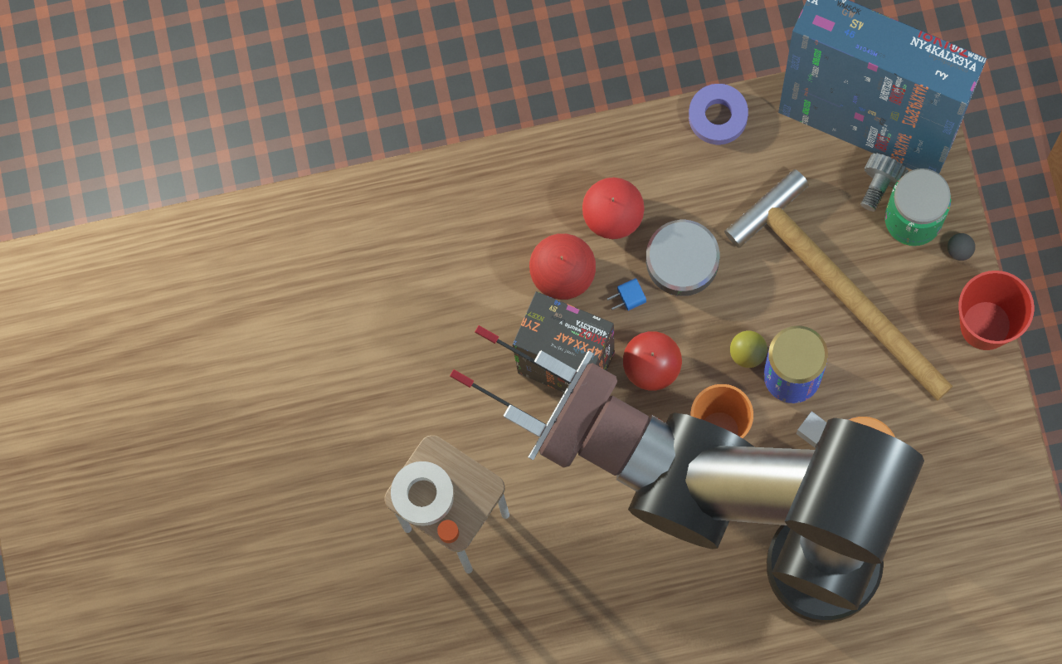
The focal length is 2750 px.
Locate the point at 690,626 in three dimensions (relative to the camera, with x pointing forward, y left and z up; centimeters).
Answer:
(311.6, -18.1, -33.3)

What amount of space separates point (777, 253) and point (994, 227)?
842mm

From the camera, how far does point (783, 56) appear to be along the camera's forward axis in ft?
13.204

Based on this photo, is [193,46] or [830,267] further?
[193,46]

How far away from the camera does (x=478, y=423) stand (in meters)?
3.176

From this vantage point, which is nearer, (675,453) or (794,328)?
(675,453)

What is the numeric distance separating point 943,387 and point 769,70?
99.5 centimetres

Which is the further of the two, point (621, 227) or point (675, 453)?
point (621, 227)

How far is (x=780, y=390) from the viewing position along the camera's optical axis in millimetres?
3116

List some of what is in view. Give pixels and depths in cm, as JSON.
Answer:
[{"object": "block", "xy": [811, 429], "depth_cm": 313.3}, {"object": "can", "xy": [682, 257], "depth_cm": 317.4}]

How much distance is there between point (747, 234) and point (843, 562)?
0.509 m

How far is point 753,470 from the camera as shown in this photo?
2689 millimetres

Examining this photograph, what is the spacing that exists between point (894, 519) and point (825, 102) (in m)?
0.692

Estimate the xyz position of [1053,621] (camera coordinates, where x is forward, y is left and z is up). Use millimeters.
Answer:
(3103, -589, -326)

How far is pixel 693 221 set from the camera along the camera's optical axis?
3187 mm

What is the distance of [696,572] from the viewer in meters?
3.130

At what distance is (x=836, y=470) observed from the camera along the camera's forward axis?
2587 millimetres

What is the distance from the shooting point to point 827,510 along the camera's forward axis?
257.5cm
